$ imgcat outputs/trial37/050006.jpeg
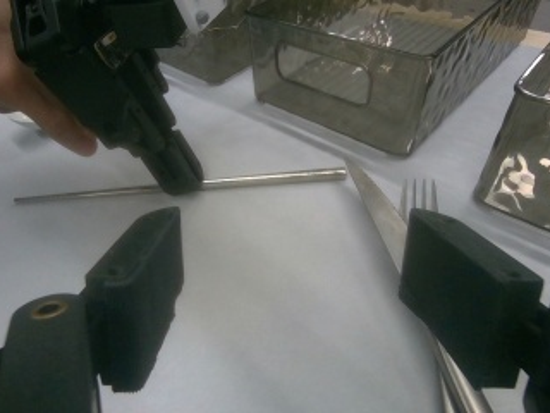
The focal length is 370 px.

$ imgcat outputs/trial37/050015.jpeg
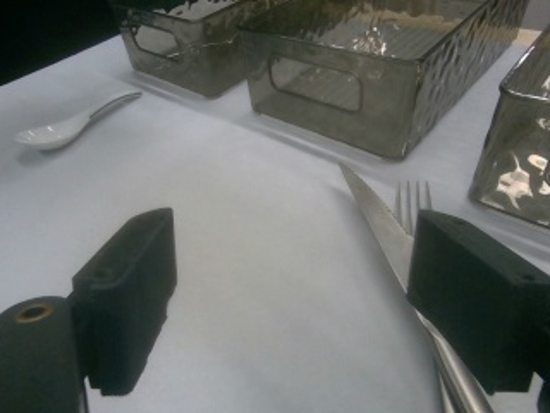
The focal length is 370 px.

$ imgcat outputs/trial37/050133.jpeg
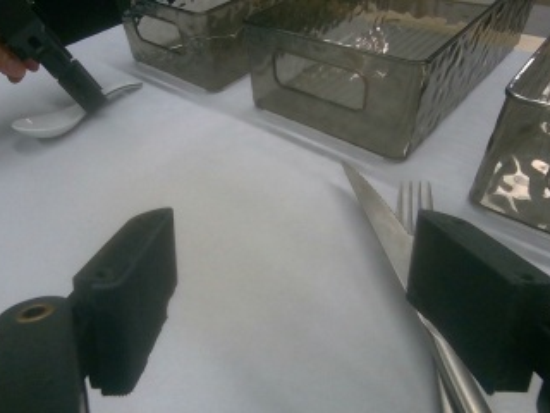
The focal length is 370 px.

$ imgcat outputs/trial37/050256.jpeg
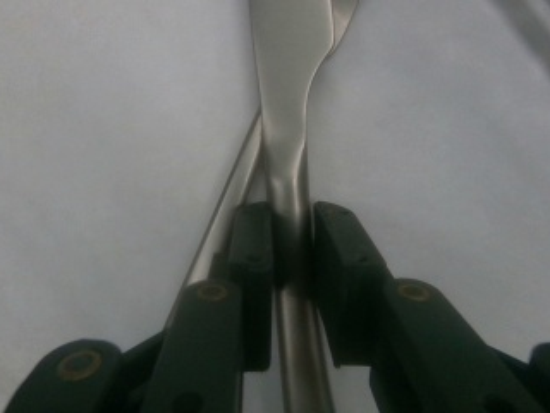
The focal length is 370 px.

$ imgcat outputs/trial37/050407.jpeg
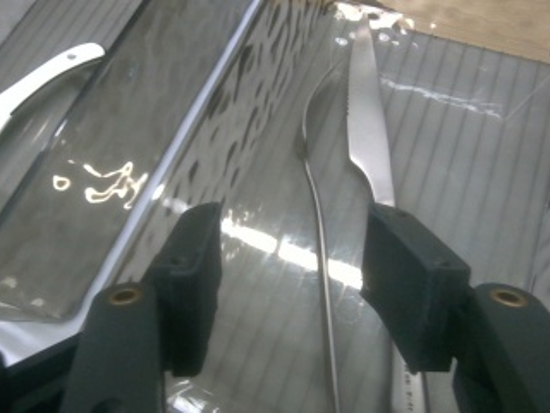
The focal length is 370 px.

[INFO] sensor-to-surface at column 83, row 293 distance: 18.4 cm
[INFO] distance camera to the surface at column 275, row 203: 19.9 cm
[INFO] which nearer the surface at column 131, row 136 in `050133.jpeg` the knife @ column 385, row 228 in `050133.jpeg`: the knife @ column 385, row 228 in `050133.jpeg`
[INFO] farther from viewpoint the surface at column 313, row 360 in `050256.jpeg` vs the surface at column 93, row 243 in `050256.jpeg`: the surface at column 93, row 243 in `050256.jpeg`
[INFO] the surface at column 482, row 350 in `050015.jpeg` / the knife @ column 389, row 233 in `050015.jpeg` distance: 14.4 cm
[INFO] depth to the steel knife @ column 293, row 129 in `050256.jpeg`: 8.7 cm
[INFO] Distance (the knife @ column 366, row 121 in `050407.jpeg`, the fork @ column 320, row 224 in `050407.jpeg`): 6.5 cm
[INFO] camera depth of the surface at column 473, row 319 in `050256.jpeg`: 11.4 cm
